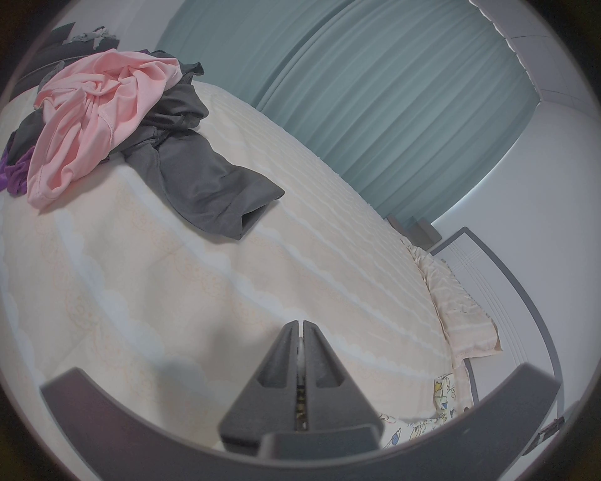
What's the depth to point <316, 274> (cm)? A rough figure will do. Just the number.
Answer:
20
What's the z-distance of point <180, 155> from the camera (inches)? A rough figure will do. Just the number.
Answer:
6
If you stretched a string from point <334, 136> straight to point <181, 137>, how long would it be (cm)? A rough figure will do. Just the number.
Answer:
115
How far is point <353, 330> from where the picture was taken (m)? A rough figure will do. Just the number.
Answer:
0.17
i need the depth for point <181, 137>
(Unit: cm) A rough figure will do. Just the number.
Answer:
16
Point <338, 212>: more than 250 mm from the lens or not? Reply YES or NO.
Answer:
YES
